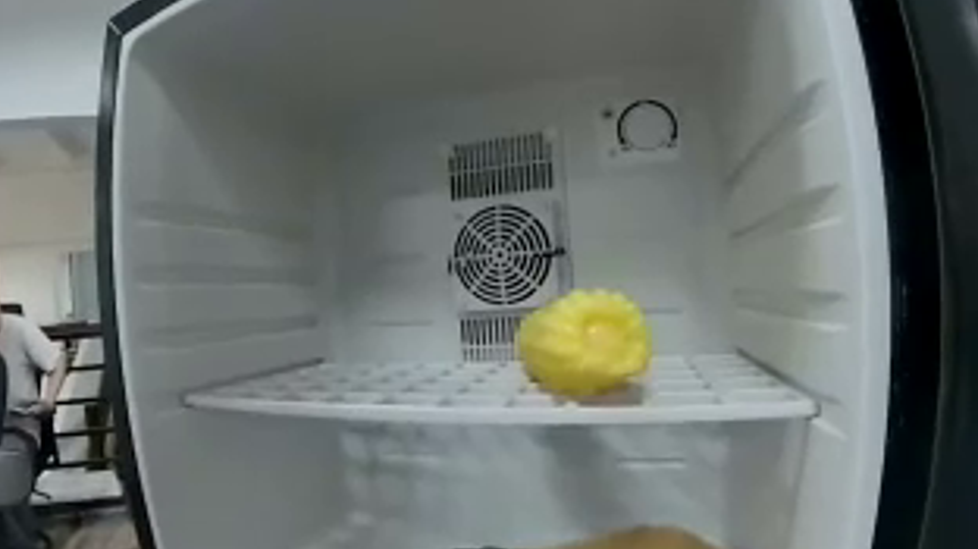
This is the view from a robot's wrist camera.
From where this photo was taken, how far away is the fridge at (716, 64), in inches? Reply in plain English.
The fridge at (716, 64) has a depth from the camera of 11.7 in.

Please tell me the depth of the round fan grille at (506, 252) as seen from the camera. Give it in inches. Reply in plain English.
The round fan grille at (506, 252) has a depth from the camera of 15.3 in.

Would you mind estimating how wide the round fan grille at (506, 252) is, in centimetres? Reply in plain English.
The span of the round fan grille at (506, 252) from edge to edge is 8.1 cm.

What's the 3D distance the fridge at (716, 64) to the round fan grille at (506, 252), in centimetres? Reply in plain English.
The segment joining the fridge at (716, 64) and the round fan grille at (506, 252) has a length of 21.5 cm.

